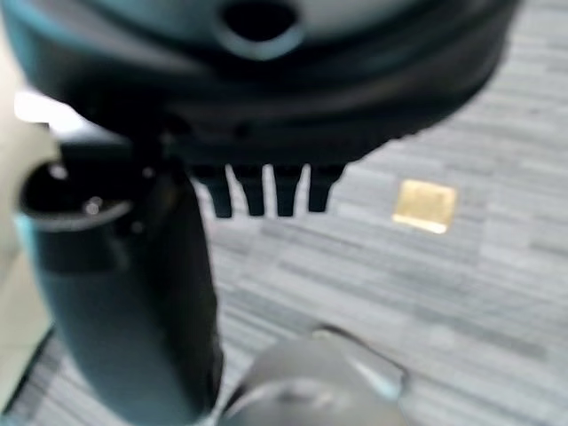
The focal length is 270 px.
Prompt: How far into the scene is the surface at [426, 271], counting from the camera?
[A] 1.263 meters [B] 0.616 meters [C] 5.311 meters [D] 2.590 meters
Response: B

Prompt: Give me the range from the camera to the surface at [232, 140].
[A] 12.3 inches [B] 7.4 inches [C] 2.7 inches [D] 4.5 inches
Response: C

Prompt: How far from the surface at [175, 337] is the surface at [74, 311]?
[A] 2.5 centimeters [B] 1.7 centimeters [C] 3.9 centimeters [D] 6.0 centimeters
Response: C

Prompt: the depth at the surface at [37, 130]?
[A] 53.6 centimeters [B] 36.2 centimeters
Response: A

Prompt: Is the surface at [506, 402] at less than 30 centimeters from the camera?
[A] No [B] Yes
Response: A

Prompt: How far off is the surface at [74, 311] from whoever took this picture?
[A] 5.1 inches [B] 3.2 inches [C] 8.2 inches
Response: B

